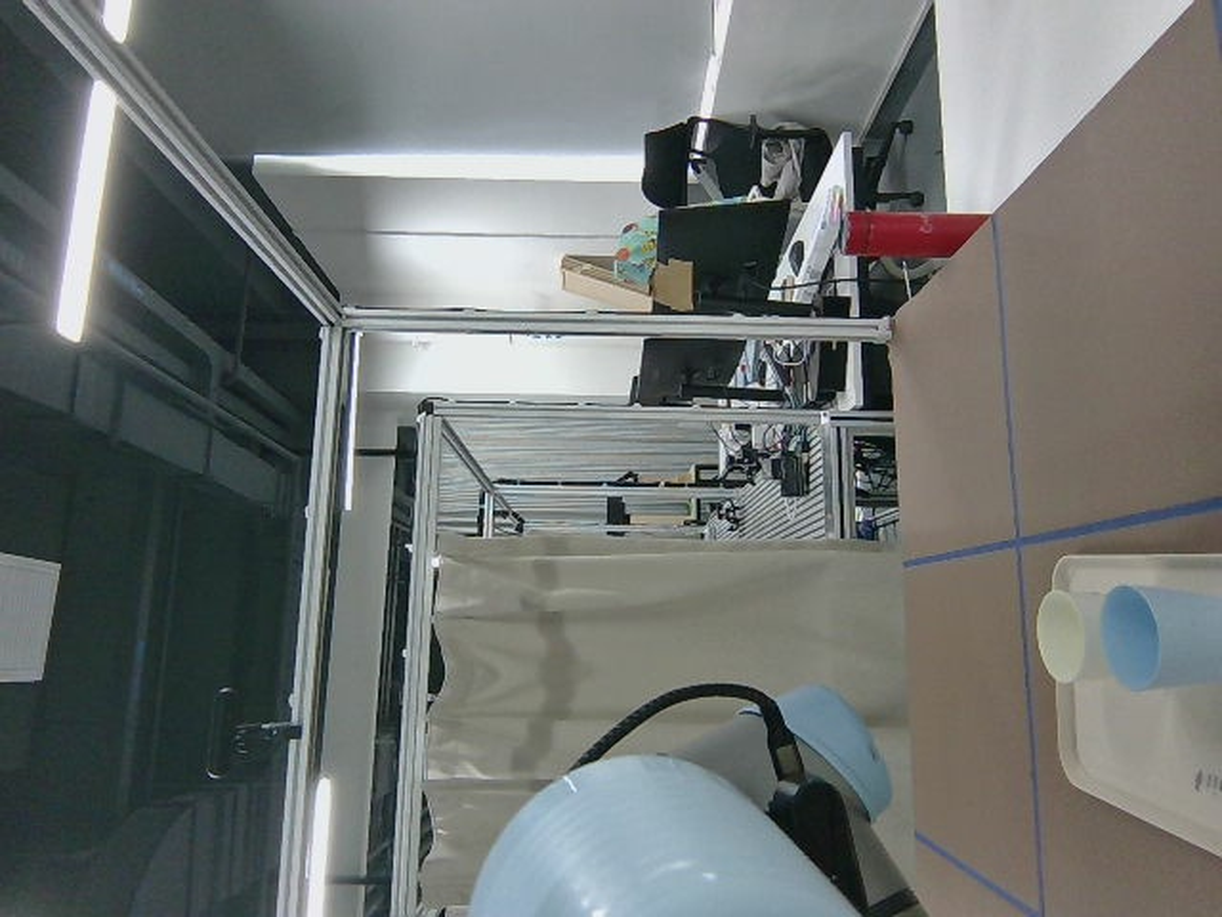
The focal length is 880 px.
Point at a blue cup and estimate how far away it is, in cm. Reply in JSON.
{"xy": [1159, 631], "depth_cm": 60.4}
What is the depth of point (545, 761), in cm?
188.0
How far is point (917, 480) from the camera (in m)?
1.322
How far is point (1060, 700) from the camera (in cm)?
87.5
